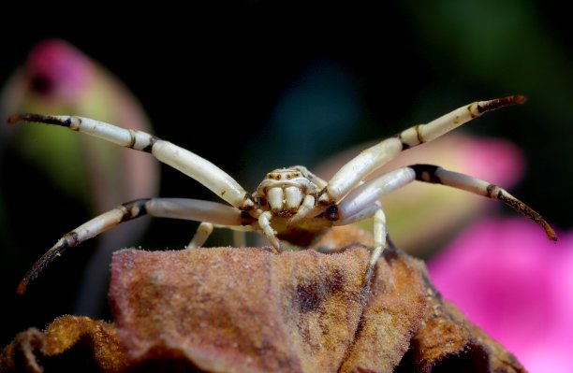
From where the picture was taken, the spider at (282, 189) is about 2.2 in away.
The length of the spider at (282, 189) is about 1.0 in.
